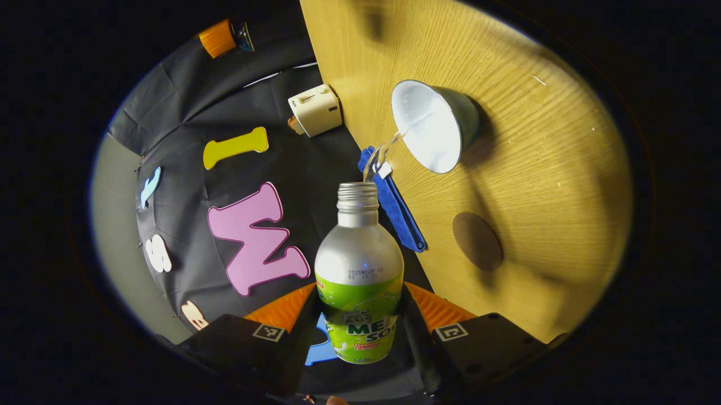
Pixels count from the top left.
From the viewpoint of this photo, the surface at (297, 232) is 470 millimetres away.
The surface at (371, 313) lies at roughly 91 millimetres from the camera.
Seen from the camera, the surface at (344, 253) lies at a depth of 97 millimetres.
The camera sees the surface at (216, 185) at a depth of 476 millimetres.
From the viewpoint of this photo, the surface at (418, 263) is 483 millimetres away.
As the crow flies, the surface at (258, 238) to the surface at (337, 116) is 493 millimetres.
